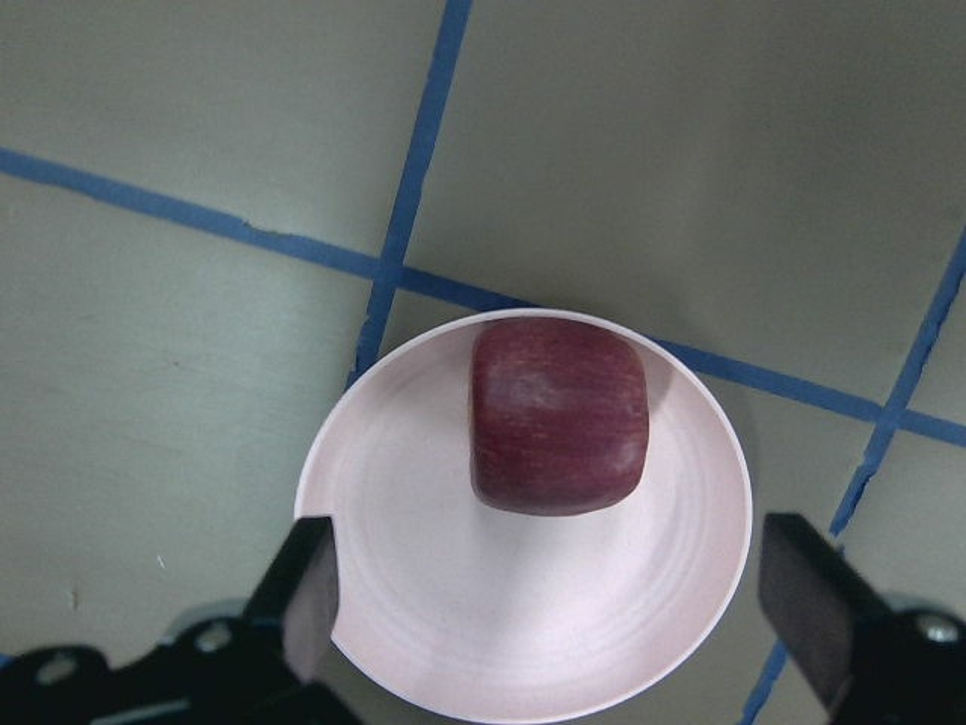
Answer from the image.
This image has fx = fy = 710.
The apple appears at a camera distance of 23.9 cm.
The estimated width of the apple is 6.1 cm.
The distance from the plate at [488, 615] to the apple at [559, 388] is 15.3 cm.
